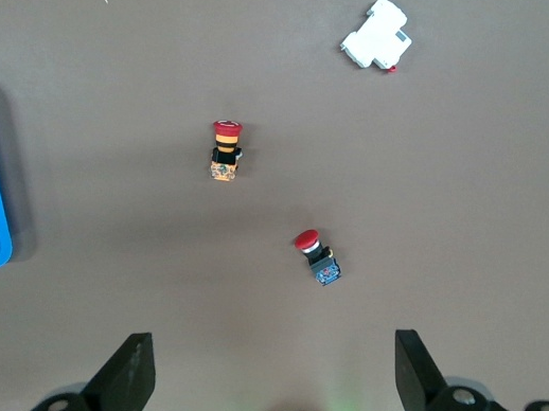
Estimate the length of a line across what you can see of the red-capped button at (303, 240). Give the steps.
Actual size ≈ 3.8 cm
Edge pixels: (294, 245), (318, 234)
Size in the image = √((318 - 294)² + (245 - 234)²) = 26 px
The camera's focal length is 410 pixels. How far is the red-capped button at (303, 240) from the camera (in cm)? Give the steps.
Distance from the camera = focal length · actual size / size in the image = 410 · 3.8 / 26 = 59.9 cm
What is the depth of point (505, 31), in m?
0.535
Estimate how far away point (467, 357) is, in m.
0.666
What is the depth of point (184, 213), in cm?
59.4
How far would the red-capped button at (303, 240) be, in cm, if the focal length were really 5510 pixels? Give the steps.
Distance from the camera = focal length · actual size / size in the image = 5510 · 3.8 / 26 = 805.3 cm
